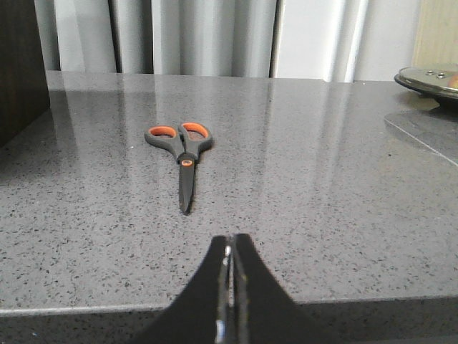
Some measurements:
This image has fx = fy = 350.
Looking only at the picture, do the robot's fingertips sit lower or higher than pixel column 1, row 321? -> In the picture, the robot's fingertips appear higher than pixel column 1, row 321.
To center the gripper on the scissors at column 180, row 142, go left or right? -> To bring the tool in line with the scissors at column 180, row 142, nudge it left.
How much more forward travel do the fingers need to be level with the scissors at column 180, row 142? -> Along the tool axis, the scissors at column 180, row 142 sit beyond the tool tip by 28.1 cm.
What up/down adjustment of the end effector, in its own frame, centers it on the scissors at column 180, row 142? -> The up/down offset of the scissors at column 180, row 142 from the tool axis, in the end effector's frame, is 4.5 cm down.
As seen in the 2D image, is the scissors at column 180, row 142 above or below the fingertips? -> The scissors at column 180, row 142 appears above the fingertips in the 2D image.
